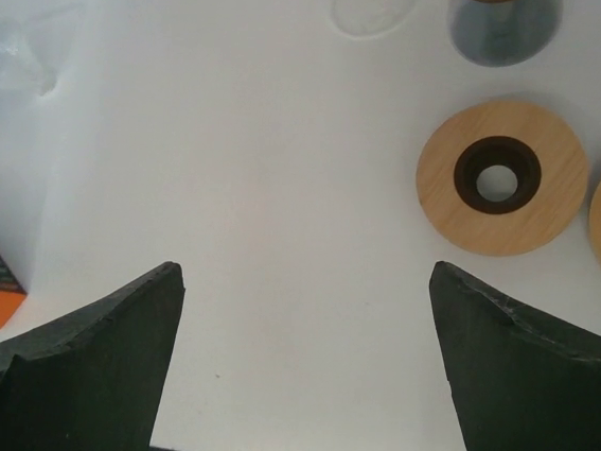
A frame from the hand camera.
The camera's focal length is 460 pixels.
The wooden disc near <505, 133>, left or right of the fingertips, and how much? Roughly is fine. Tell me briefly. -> From here, 6 in to the right.
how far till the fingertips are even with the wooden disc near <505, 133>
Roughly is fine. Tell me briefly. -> 7 in ahead.
